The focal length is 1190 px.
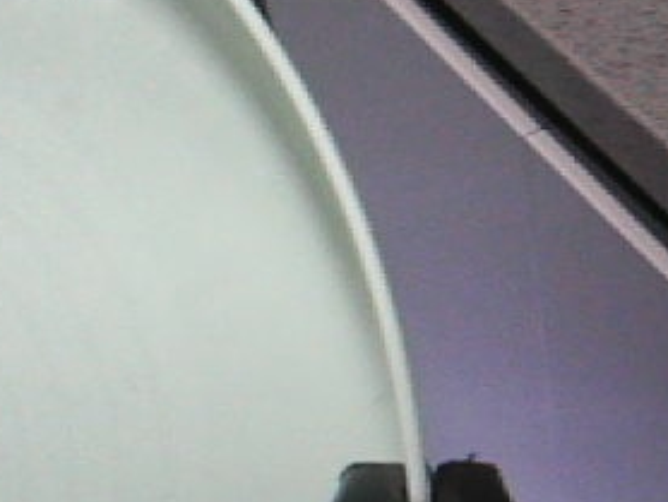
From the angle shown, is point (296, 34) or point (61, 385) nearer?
point (61, 385)

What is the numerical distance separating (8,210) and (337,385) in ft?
0.18

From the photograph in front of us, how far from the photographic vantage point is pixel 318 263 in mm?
164

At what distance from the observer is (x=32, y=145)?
6.92 inches

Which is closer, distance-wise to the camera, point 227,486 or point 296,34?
point 227,486

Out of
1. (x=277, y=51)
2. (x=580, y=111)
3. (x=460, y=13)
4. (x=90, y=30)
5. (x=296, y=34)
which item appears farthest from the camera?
(x=296, y=34)

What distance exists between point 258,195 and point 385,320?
3.8 cm

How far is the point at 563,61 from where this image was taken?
523 millimetres

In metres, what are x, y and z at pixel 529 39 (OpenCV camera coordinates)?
(0.091, -0.098, 0.549)

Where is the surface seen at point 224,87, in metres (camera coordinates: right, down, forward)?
(-0.015, -0.023, 0.169)

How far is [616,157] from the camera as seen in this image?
510mm

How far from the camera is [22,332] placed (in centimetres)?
17.3

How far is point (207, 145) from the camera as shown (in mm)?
169

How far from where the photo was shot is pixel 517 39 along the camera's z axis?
1.843ft

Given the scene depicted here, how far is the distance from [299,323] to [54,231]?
39 mm

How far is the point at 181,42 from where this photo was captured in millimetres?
171

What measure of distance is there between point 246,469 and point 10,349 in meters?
0.04

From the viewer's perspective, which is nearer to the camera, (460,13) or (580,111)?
(580,111)

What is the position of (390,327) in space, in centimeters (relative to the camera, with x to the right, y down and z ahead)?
(0.6, 0.9, 13.6)

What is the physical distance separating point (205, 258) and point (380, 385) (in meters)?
0.03

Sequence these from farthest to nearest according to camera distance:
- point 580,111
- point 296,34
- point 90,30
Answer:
point 296,34 → point 580,111 → point 90,30

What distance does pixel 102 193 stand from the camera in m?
0.17

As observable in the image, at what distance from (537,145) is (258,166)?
42.9 centimetres
